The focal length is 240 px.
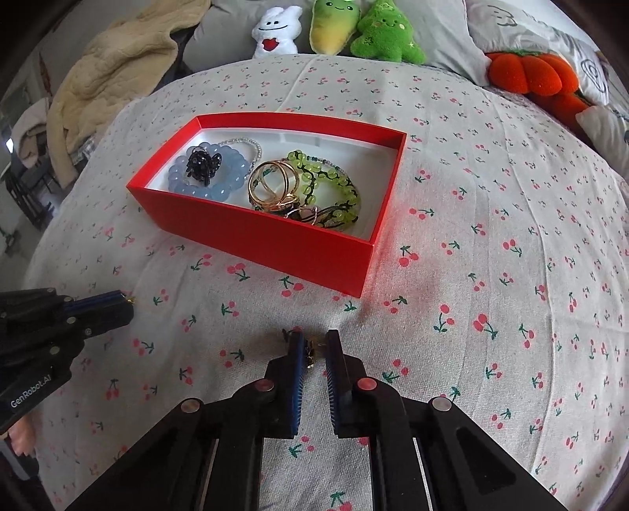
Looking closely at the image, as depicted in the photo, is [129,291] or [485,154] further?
[485,154]

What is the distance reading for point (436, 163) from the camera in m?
0.175

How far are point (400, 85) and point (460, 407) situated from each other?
0.350m

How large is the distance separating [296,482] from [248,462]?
7.0 cm

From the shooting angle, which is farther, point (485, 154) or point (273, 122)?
point (485, 154)

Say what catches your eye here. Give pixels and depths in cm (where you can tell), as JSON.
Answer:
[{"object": "red box", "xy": [274, 244], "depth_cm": 11.8}, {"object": "beige blanket", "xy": [117, 70]}, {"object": "blue bead bracelet", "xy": [212, 188]}]

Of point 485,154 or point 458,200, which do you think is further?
point 485,154

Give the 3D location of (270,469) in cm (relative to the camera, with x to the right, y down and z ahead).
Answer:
(-2.2, 9.5, 9.0)

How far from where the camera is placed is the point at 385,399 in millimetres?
66

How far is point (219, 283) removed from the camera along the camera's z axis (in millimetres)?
144

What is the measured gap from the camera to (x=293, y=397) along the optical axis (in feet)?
0.232

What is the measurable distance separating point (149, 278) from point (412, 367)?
181mm

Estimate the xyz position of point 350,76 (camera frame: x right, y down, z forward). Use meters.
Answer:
(0.048, -0.279, 0.250)

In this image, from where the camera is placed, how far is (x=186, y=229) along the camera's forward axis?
14.9 cm

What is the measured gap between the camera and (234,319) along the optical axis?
0.132 m

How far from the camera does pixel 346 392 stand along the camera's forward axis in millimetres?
73

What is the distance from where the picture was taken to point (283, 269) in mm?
142

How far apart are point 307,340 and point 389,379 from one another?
0.046 meters
